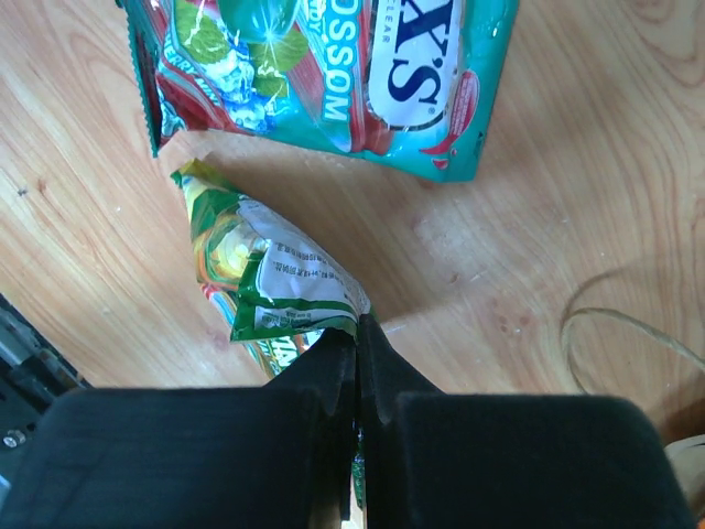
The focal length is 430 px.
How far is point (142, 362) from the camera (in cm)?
28.5
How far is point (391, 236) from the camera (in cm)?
21.8
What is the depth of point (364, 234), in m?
0.220
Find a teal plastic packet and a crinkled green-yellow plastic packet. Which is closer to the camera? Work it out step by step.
Teal plastic packet: at (332, 77), depth ≈ 16.2 cm
Crinkled green-yellow plastic packet: at (264, 274), depth ≈ 11.2 cm
Comparison: 11.2 < 16.2
Closer to the camera: crinkled green-yellow plastic packet
